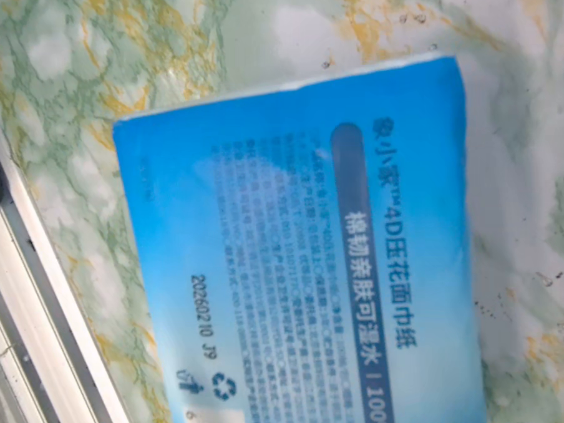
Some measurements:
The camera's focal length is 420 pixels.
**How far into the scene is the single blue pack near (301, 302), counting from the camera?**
4.5 inches

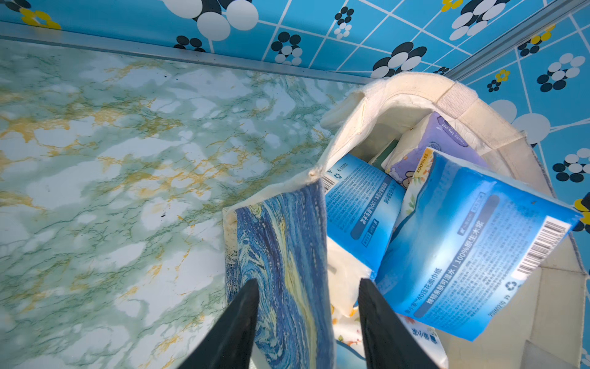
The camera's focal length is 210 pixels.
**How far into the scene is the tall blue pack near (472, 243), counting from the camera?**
6.1 inches

